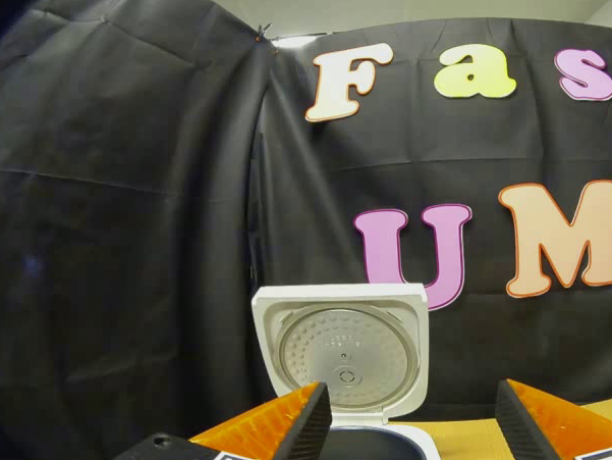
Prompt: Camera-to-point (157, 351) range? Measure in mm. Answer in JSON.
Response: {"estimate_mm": 579}

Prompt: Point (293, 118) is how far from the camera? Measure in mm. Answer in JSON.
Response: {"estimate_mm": 934}

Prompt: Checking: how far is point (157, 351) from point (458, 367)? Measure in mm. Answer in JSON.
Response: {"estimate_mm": 673}

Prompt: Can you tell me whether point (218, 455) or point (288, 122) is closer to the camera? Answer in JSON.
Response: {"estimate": "point (218, 455)"}

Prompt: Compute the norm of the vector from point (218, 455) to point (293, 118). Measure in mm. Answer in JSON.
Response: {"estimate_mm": 970}

